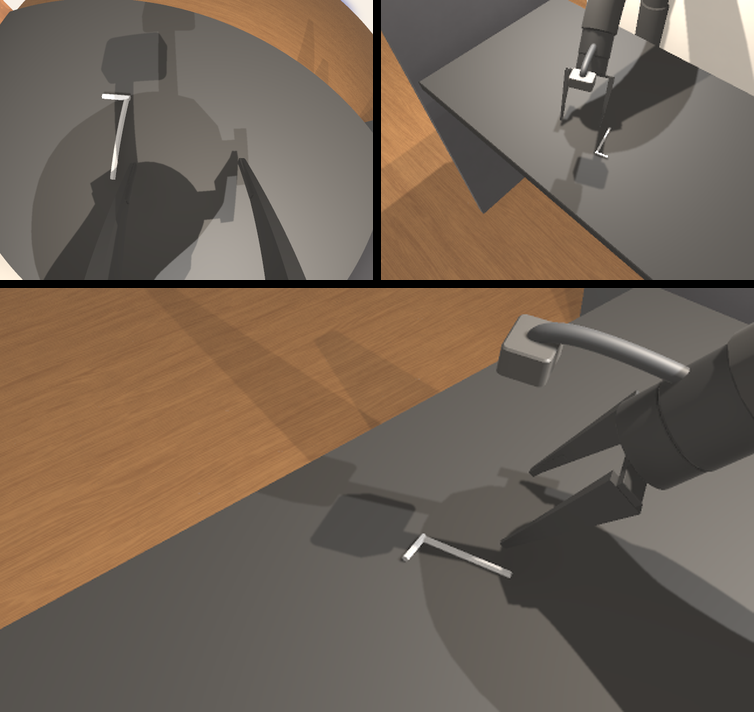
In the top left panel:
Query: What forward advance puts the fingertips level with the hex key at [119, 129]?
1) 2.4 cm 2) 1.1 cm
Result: 1
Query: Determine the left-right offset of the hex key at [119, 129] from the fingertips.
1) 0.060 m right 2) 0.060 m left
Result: 2
